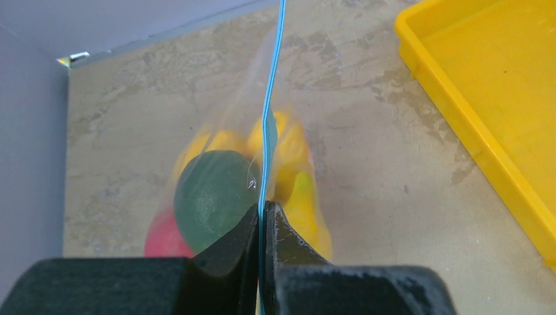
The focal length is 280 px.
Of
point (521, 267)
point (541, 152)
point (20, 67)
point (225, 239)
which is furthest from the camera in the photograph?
point (20, 67)

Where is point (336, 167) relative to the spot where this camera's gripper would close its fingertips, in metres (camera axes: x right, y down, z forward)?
(0.077, -0.015, 0.210)

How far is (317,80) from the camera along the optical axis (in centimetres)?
39.7

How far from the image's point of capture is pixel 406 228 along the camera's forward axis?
324 millimetres

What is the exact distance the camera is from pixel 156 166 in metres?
0.406

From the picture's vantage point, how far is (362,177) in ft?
1.145

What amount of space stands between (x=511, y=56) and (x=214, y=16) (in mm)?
432

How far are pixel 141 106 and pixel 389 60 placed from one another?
37.6cm

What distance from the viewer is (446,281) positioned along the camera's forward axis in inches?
11.92

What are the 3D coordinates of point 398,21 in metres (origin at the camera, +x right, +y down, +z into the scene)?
(0.137, -0.163, 0.330)

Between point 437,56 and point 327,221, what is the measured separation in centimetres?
26.1

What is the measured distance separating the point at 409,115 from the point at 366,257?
0.605ft

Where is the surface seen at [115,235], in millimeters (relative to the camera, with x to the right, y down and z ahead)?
(-233, 105, 388)

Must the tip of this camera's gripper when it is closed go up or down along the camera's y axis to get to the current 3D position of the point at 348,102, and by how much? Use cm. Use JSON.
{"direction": "up", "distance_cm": 10.2}

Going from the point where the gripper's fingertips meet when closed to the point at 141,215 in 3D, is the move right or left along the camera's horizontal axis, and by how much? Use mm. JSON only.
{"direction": "left", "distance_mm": 187}

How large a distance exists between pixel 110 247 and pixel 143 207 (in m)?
0.069

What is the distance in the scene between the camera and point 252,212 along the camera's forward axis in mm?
124

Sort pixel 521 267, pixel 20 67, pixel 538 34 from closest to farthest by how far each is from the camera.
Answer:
pixel 521 267 < pixel 538 34 < pixel 20 67

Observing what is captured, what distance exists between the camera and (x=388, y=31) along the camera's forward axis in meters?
0.397

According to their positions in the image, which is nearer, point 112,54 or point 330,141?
point 330,141

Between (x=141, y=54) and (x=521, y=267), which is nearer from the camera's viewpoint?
(x=521, y=267)

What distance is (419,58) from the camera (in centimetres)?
31.6

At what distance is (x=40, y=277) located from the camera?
0.031 metres

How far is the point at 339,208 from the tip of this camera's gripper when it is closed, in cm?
21.4

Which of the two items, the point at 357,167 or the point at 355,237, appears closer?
the point at 355,237

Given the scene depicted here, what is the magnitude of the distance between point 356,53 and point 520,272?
322 mm

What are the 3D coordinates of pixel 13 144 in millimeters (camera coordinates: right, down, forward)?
(-382, -23, 396)
